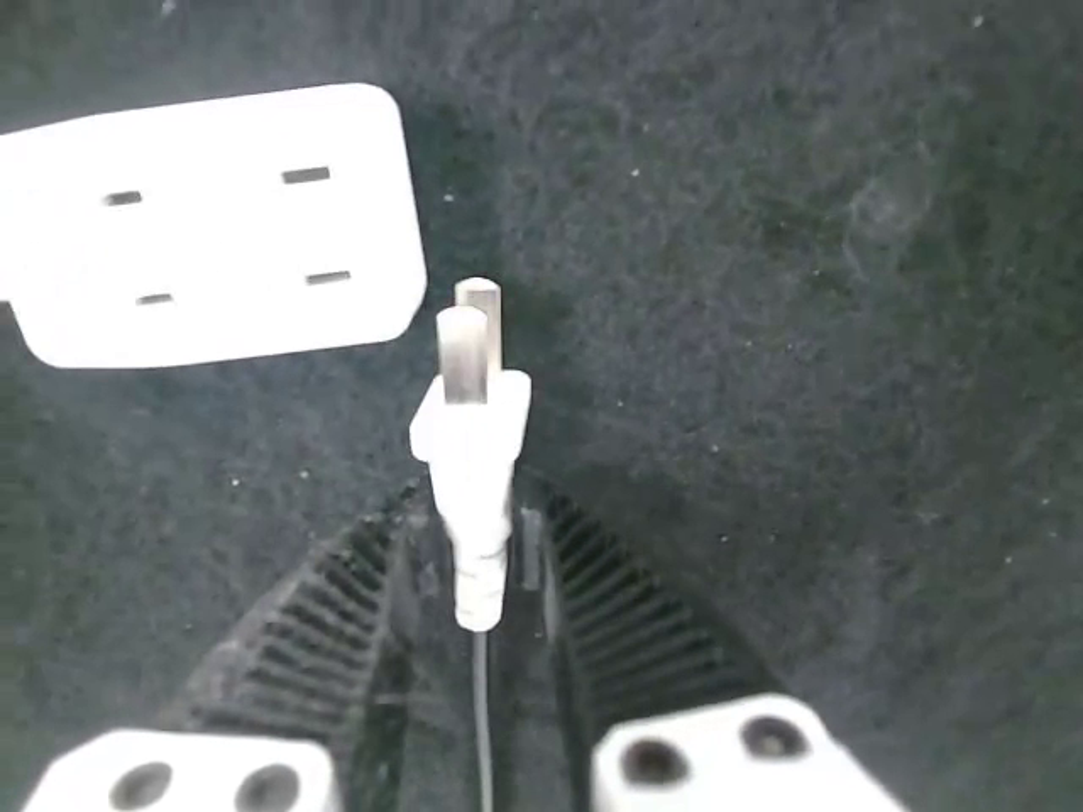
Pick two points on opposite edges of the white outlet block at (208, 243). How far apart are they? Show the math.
Actual size ~ 3.0 cm
Opposite edges: (191, 103), (222, 358)
Apparent size = sqrt((222 - 191)**2 + (358 - 103)**2) = 257 px
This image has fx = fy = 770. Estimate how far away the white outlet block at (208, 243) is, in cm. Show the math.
Depth = focal length * actual size / apparent size = 770 * 3.0 / 257 = 9.0 cm
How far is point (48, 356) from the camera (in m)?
0.10
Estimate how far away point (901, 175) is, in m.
0.11
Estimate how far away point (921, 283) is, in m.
0.12
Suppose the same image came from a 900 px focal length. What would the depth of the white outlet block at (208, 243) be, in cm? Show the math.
Depth = focal length * actual size / apparent size = 900 * 3.0 / 257 = 10.5 cm
